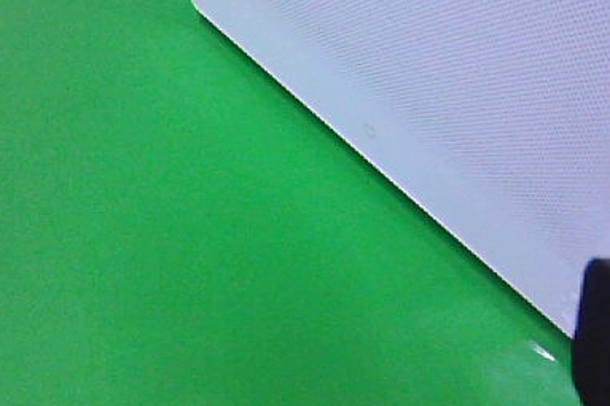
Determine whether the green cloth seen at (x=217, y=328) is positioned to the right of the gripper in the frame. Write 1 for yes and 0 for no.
0
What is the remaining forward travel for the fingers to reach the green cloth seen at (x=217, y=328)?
About 0.229 m.
